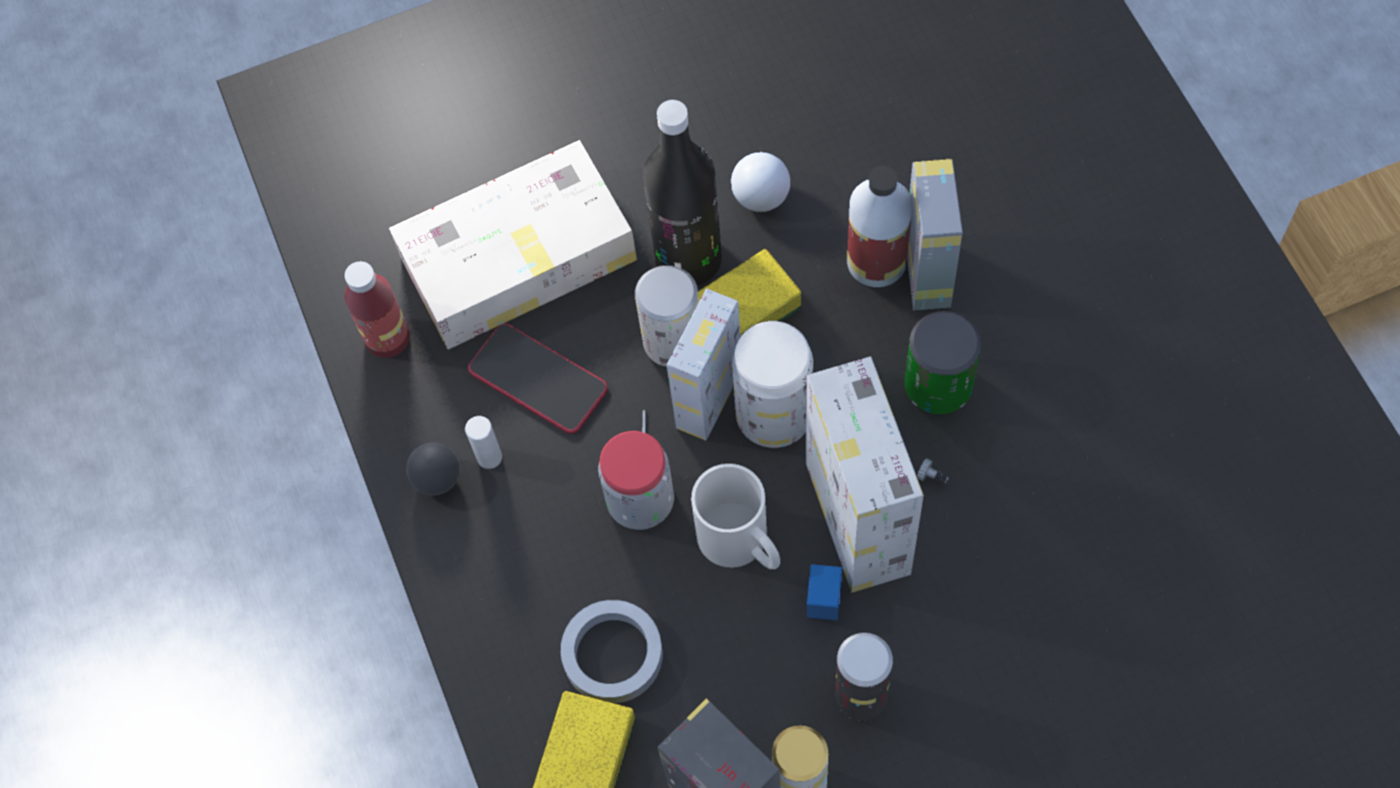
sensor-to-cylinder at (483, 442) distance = 7 feet.
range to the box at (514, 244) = 7 feet.
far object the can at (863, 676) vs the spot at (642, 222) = The spot at (642, 222).
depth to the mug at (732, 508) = 7 feet.
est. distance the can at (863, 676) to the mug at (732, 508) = 1 foot.
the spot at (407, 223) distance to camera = 7 feet.
